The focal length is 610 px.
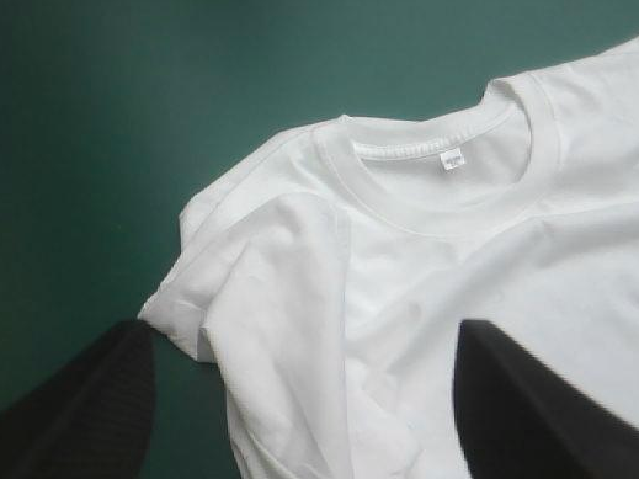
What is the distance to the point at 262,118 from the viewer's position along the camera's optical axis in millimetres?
460

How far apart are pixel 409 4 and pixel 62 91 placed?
0.951ft

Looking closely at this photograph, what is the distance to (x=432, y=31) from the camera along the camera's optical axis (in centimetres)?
49.3

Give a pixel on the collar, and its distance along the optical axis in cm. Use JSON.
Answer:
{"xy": [443, 173], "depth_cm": 44.1}

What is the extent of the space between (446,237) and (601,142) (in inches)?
5.52

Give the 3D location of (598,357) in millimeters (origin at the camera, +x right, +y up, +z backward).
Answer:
(177, -74, -400)

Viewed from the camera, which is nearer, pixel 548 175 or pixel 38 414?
pixel 38 414

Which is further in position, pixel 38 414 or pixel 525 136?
pixel 525 136

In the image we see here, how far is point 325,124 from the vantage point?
1.464 feet

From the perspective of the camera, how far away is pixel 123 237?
42.3 centimetres

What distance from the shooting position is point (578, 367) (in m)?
0.397

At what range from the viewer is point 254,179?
16.86 inches

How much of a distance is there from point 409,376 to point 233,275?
0.416 feet

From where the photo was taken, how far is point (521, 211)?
17.02 inches

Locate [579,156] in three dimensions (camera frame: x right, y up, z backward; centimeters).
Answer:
(18.8, 6.0, -44.7)

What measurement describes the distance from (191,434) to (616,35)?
0.441 m

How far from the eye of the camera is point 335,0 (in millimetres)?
503
